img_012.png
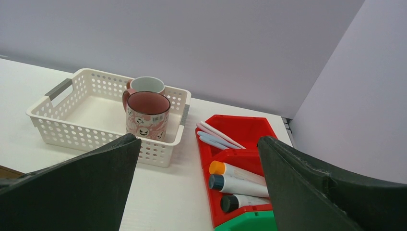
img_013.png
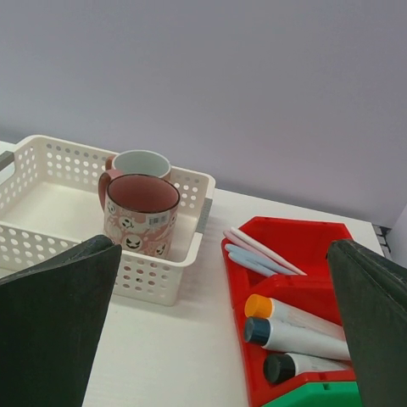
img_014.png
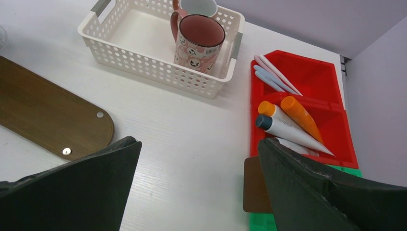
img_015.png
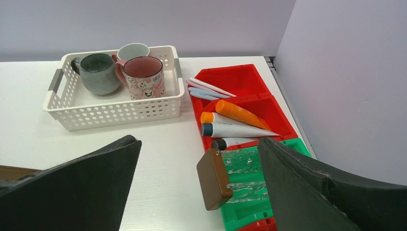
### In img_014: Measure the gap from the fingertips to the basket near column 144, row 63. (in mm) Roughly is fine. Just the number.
292

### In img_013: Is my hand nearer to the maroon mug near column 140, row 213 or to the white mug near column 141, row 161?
maroon mug

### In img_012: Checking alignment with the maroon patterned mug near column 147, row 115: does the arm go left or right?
left

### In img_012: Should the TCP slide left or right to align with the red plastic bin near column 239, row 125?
right

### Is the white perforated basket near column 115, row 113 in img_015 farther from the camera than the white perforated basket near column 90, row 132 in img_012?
Yep

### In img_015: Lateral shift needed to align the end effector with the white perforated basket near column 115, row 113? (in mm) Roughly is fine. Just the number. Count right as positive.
-192

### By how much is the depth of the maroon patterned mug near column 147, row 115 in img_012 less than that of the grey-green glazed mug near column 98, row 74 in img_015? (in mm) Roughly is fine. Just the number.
109

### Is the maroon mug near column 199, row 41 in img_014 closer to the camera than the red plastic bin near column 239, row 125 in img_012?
Yep

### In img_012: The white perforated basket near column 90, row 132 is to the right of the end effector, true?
Nope

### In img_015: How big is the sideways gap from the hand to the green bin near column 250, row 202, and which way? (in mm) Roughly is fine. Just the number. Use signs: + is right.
90

